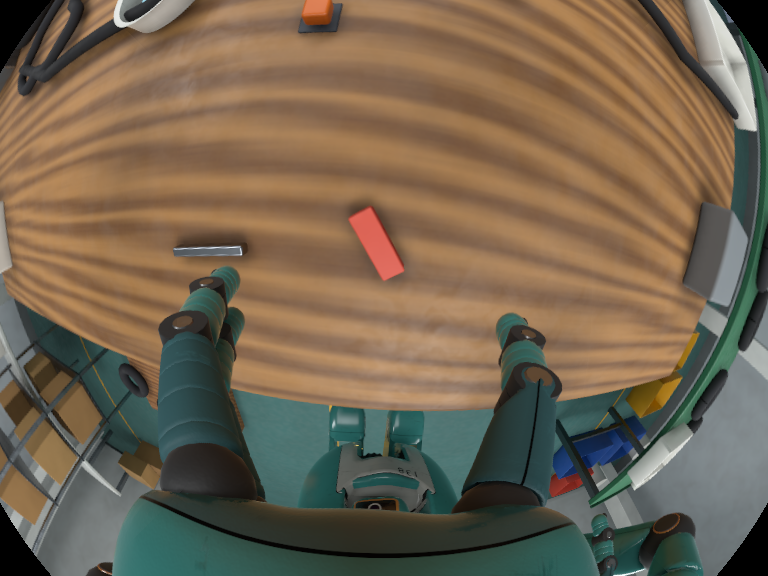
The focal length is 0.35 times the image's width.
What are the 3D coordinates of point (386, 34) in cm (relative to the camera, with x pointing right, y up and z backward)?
(0.2, 24.3, -17.2)

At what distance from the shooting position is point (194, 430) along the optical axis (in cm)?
3.4

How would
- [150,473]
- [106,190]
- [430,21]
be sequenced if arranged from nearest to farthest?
[430,21], [106,190], [150,473]

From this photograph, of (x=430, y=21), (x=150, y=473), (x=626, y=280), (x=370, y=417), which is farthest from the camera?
(x=150, y=473)

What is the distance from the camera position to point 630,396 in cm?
173.4

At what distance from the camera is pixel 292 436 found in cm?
166.0

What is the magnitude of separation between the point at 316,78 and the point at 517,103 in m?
0.200

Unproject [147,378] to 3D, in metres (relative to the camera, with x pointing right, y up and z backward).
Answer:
(-1.727, -0.661, -1.308)

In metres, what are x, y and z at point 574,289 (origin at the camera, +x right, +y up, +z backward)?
(0.250, -0.002, -0.286)

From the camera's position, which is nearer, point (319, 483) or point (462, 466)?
point (319, 483)

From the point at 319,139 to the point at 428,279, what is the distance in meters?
0.178

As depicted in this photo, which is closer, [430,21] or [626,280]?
[430,21]

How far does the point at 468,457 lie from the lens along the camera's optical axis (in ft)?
6.083

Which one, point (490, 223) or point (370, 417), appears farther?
point (370, 417)

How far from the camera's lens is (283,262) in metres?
0.263

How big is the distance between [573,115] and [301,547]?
14.36 inches

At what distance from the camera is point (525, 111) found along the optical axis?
0.203 m

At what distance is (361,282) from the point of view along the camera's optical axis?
10.81 inches

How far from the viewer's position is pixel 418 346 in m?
0.309

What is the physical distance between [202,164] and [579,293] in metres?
0.482

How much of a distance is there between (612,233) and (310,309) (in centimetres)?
39.9

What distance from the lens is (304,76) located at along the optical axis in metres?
0.188

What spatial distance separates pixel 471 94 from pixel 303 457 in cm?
235.0
